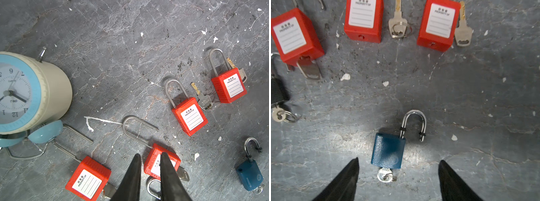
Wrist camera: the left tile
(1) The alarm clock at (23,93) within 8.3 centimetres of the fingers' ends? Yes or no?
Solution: no
